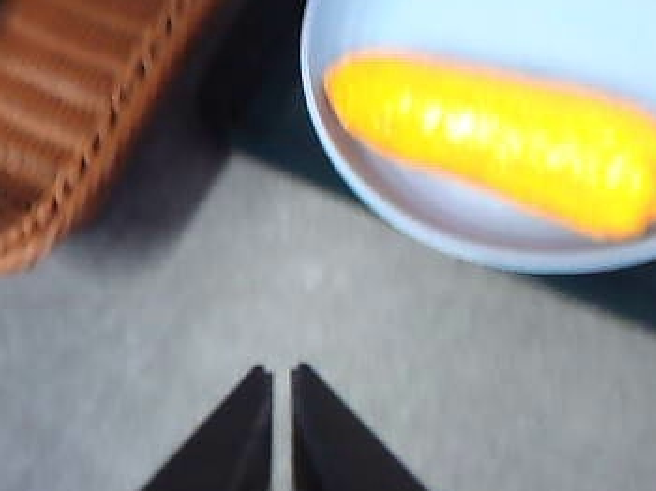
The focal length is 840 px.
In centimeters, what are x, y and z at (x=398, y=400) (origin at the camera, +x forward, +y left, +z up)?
(32.9, -2.6, -5.9)

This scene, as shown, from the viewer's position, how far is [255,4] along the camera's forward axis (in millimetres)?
399

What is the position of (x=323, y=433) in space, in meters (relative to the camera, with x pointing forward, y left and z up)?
(0.098, 0.001, -0.021)

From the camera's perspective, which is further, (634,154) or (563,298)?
(563,298)

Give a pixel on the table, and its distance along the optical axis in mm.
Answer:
(40,416), 362 mm

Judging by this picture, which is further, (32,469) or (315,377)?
(32,469)

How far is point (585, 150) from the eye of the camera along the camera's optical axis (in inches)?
11.45

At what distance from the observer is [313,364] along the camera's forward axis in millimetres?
340

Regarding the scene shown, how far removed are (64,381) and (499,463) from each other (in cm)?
18.3

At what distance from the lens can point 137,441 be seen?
0.347 metres

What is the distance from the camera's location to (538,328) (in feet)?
1.066

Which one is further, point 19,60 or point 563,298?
point 19,60

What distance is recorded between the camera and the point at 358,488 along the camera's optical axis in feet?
0.283

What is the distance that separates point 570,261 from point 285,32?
0.567ft

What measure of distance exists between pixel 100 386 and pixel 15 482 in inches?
2.04

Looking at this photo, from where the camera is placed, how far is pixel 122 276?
374mm

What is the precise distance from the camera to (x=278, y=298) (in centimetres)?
35.2

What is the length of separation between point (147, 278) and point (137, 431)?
6.6 cm
